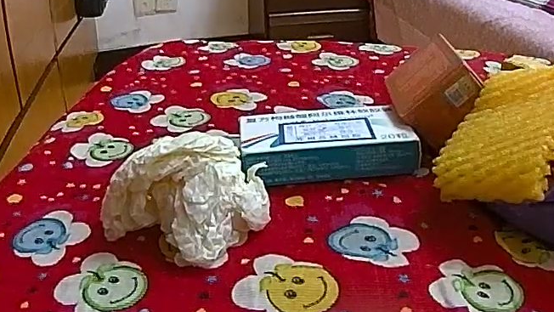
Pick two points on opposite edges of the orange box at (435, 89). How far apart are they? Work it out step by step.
True size ≈ 4.6 cm
Endpoints: (403, 122), (466, 59)
Size in pixels = √((466 - 403)² + (122 - 59)²) = 89 px
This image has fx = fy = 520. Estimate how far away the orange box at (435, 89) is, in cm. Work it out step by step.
Distance from the camera = focal length × true size / size in pixels = 520 × 4.6 / 89 = 26.9 cm
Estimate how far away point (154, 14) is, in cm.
193.0
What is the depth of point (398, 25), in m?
1.655
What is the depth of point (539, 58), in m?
1.060
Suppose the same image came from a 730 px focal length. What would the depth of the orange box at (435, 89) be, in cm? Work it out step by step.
Distance from the camera = focal length × true size / size in pixels = 730 × 4.6 / 89 = 37.7 cm
